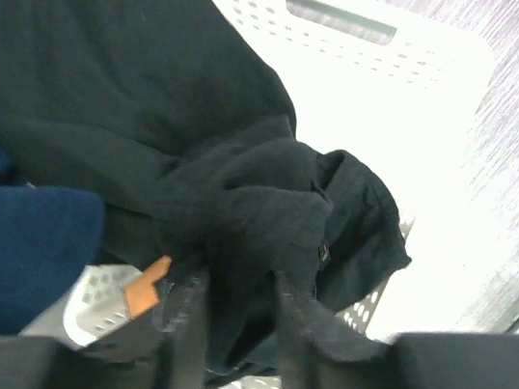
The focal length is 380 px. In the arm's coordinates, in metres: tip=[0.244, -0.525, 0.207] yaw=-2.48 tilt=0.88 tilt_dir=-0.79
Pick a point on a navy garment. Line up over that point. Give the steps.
Navy garment: at (16, 245)
Spot straight below the gripper: (241, 275)
Error right in the picture ≈ -0.101 m
Error up in the picture ≈ 0.010 m
Picture right, in the arm's axes = (cos(yaw), sin(yaw)) = (cos(-2.48), sin(-2.48)) = (-0.789, -0.614)
Picture up, in the arm's axes = (-sin(yaw), cos(yaw)) = (0.614, -0.789)
Move = error right × picture right + error up × picture up = -0.101 × (-0.789, -0.614) + 0.010 × (0.614, -0.789) = (0.086, 0.054) m
New position = tip + move = (0.244, -0.525) + (0.086, 0.054) = (0.330, -0.471) m
Length of the move = √(0.086² + 0.054²) = 0.102 m
Already lined up (within 0.02 m)? 0.102 ≥ 0.02, so no
